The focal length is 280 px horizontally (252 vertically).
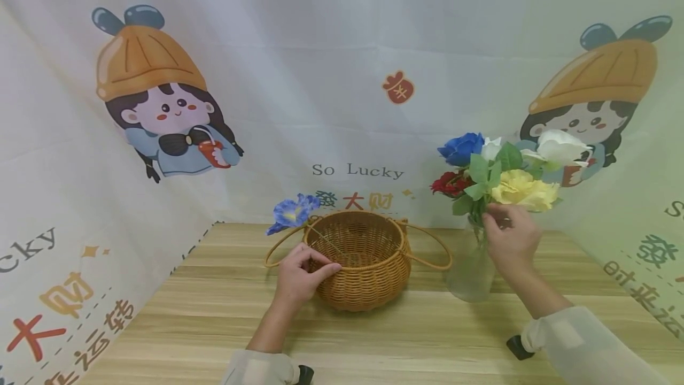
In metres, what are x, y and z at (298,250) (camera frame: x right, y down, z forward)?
(-0.089, 0.114, 0.476)

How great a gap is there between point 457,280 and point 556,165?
303 millimetres

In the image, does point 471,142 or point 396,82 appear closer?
point 471,142

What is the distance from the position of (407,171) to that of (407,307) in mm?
319

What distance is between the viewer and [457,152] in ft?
1.469

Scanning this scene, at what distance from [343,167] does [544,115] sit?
41.5 cm

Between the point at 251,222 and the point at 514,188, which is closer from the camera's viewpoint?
the point at 514,188

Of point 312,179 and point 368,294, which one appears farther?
point 312,179

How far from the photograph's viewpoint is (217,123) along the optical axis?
61.7 cm

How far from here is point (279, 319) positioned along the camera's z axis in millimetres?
407

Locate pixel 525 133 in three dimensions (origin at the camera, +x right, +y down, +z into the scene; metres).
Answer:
(0.346, -0.127, 0.547)

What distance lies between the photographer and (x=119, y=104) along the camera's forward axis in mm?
513

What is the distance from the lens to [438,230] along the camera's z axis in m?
0.632

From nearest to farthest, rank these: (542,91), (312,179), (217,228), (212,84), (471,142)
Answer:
(471,142) < (542,91) < (212,84) < (312,179) < (217,228)

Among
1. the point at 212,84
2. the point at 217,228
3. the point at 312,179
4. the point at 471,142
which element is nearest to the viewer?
the point at 471,142

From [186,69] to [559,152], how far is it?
0.692 m

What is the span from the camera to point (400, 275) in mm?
505

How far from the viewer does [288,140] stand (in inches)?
23.91

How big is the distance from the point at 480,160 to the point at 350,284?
0.311 meters

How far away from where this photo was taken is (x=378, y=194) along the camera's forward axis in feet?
2.295

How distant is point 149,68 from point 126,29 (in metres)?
0.069

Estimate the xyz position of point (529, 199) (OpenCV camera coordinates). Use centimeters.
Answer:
(28.5, 1.4, 44.1)

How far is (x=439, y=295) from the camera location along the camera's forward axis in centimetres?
58.0
